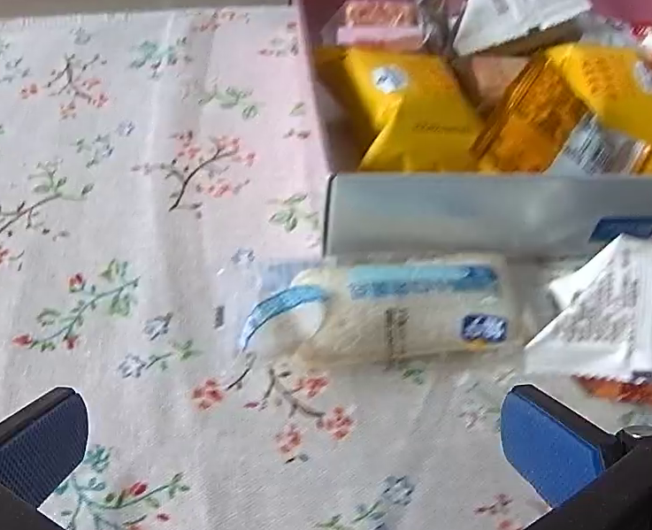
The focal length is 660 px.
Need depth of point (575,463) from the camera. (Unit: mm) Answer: 103
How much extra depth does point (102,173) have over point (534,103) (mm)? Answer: 48
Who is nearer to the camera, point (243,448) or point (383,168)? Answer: point (243,448)
